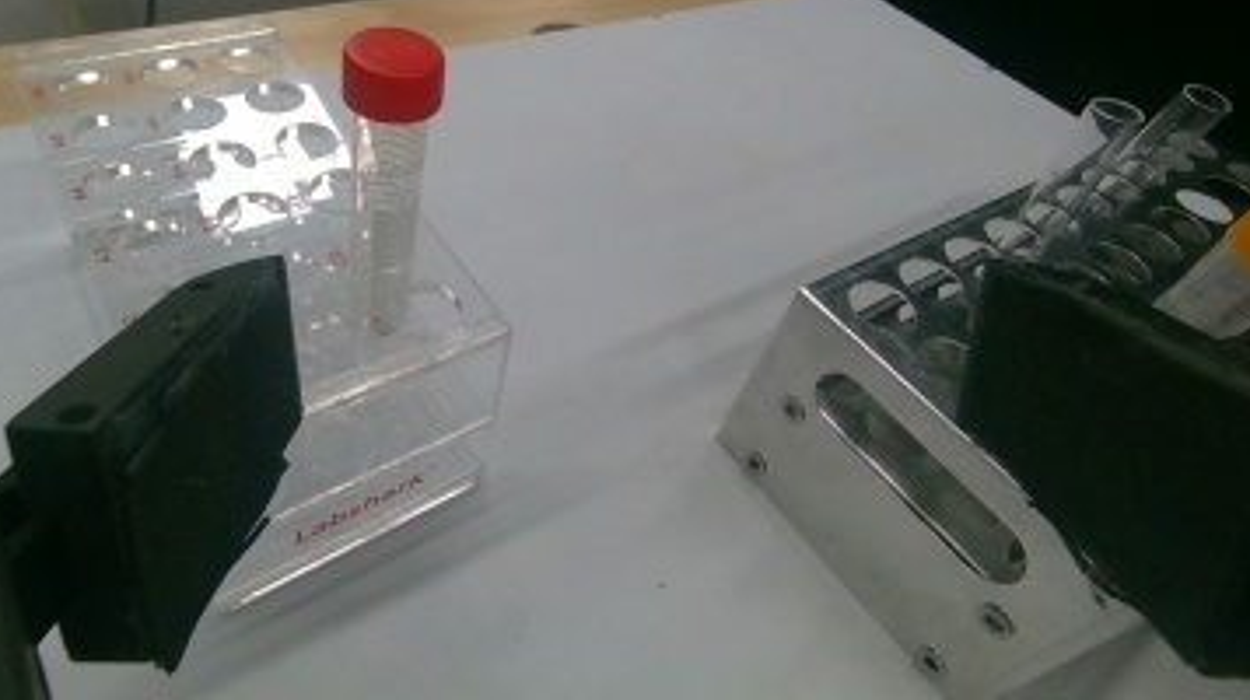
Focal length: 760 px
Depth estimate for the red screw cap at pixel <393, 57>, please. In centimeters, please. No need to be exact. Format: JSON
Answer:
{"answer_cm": 15}
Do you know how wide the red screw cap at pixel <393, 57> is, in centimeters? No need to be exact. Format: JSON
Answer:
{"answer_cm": 2}
